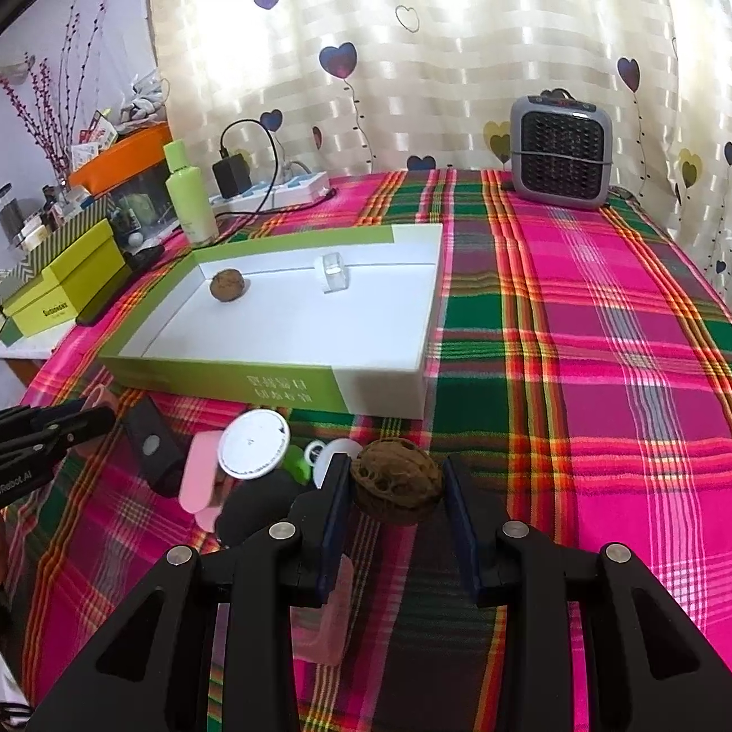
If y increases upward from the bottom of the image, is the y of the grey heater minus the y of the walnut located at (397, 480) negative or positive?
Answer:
positive
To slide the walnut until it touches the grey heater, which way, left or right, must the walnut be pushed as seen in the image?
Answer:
right
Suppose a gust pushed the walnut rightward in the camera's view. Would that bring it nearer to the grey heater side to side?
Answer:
yes
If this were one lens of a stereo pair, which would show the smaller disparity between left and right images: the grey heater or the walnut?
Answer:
the grey heater
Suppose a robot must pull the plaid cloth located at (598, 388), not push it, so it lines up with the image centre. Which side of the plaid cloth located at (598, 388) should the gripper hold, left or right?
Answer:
left
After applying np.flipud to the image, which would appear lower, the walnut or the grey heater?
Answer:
the grey heater
